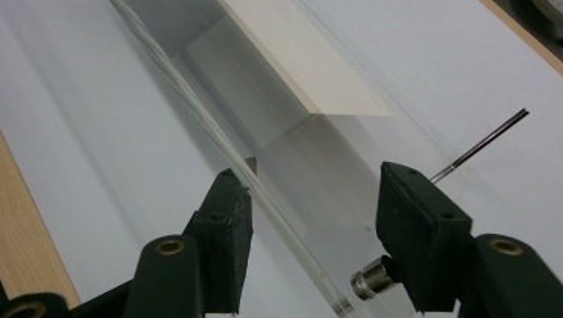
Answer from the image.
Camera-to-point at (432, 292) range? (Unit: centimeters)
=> 7.4
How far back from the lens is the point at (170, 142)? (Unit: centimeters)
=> 23.7
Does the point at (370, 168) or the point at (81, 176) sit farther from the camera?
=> point at (370, 168)
